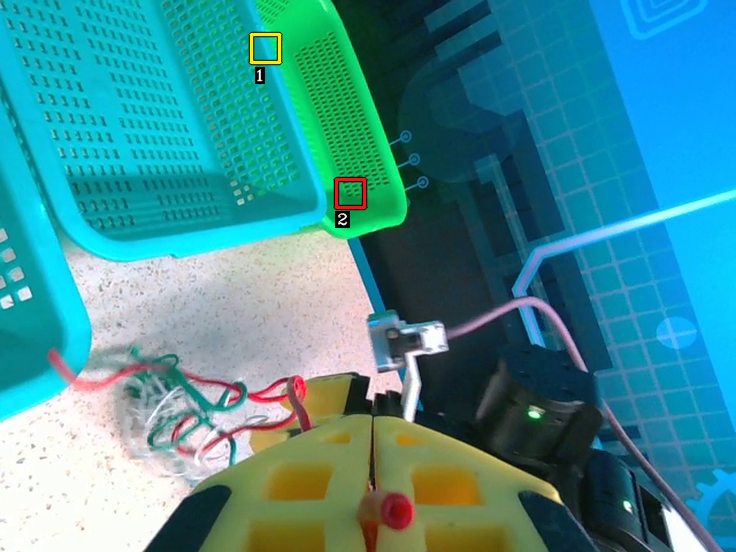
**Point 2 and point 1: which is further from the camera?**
Point 2.

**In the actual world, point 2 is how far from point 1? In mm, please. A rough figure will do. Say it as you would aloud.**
Two hundred eighty-two millimetres.

